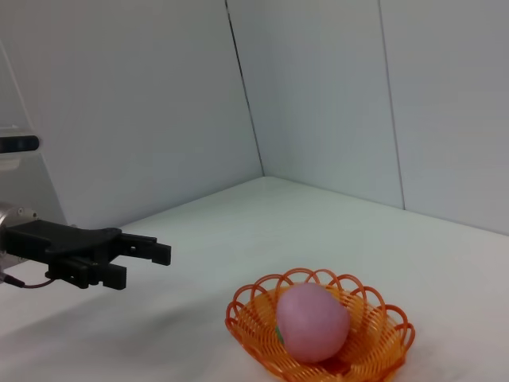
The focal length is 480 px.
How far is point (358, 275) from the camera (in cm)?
55.2
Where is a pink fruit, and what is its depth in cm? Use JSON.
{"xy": [313, 321], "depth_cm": 39.0}
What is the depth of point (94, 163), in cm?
90.7
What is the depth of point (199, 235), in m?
0.791
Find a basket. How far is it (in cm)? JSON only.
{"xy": [371, 354], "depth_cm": 40.1}
